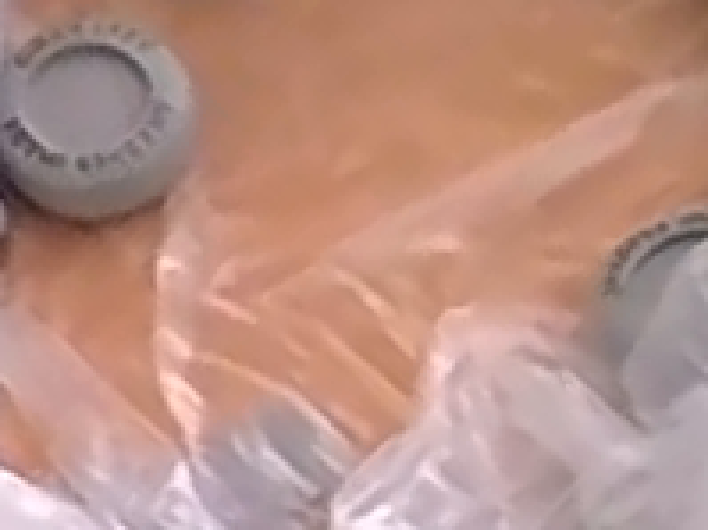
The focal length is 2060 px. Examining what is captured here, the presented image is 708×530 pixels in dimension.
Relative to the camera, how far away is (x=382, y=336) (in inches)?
19.92

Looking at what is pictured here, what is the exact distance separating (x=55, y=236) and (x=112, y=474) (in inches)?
2.66

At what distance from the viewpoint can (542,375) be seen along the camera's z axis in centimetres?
48.7

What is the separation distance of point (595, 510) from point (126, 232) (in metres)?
0.148

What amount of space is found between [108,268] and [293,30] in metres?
0.084

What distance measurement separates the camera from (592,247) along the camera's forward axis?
0.519m

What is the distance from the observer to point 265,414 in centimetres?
50.0

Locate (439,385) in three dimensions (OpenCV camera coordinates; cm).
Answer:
(2.0, 2.8, 48.3)

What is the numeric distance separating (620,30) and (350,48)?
0.239ft

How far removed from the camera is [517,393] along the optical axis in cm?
49.0

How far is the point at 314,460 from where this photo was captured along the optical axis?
49.6 centimetres

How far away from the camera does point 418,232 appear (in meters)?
0.515

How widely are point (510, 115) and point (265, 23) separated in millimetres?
75

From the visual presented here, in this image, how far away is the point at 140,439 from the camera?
50.2cm

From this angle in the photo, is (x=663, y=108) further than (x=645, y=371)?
Yes

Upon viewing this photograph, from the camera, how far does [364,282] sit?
20.08 inches

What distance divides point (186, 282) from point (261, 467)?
0.049 m

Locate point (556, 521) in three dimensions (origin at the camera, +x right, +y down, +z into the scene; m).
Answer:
(0.046, 0.058, 0.472)

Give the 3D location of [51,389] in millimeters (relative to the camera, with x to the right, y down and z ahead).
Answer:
(-74, 30, 516)
